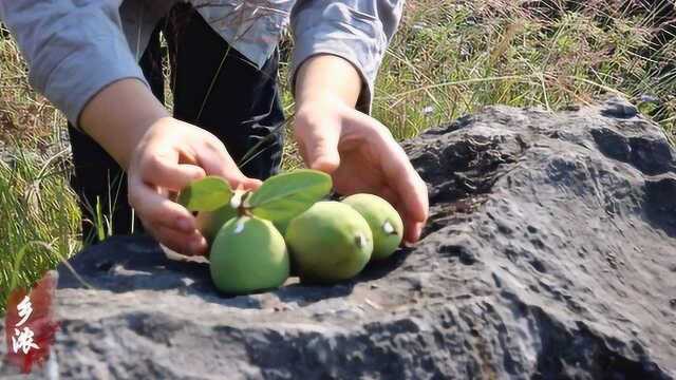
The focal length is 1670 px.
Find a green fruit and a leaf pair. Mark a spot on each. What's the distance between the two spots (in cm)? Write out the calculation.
Green fruit: pixel (330, 242), depth: about 134.1 cm
Leaf pair: pixel (265, 197), depth: about 134.7 cm
Gap across the image: about 6.3 cm
Depth gap = 134.7 - 134.1 = 0.6 cm
Distance = sqrt(gap across the image^2 + depth gap^2) = sqrt(6.3^2 + 0.6^2) = 6.3 cm
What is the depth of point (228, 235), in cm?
132.7
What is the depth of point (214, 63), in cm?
198.4
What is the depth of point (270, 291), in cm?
133.9
